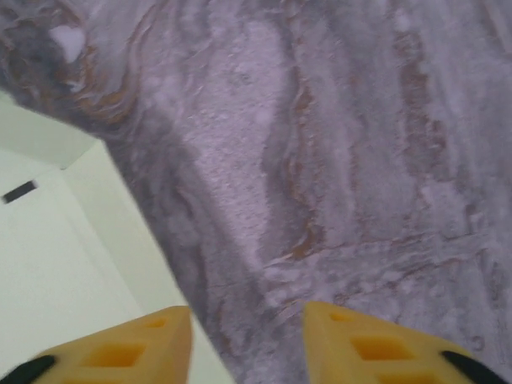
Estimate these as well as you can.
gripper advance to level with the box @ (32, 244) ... 9.3 centimeters
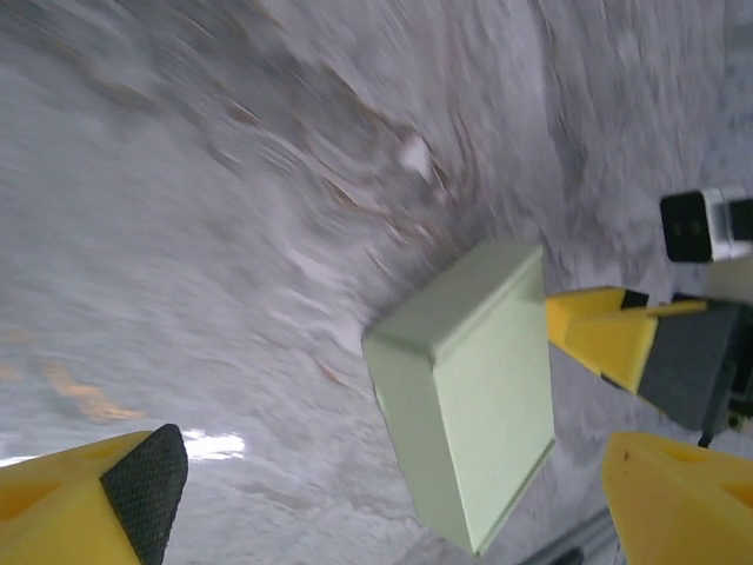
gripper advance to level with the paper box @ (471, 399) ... 11.1 centimeters
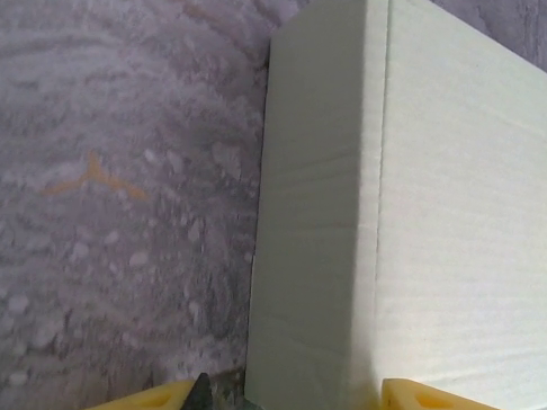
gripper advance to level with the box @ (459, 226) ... 3.2 centimeters
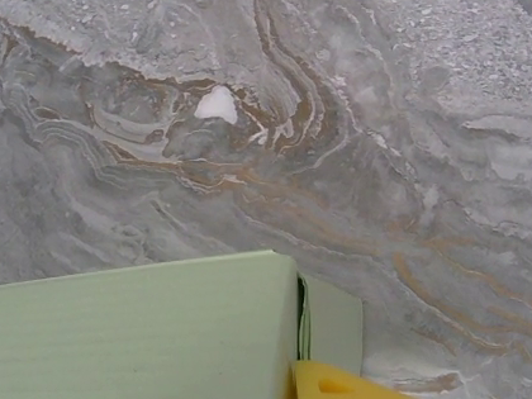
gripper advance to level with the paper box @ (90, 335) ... 0.5 centimeters
